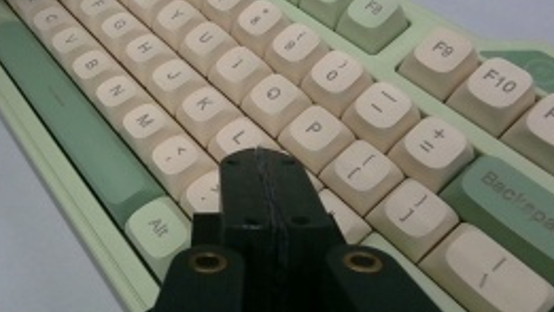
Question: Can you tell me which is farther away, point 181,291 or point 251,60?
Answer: Point 251,60

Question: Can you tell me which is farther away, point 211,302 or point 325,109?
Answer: Point 325,109

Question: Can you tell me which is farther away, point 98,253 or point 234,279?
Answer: Point 98,253

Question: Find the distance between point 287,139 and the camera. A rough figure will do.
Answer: Approximately 148 millimeters

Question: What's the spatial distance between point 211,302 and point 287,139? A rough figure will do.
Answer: Approximately 95 millimeters

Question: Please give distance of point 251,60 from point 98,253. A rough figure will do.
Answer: Approximately 82 millimeters

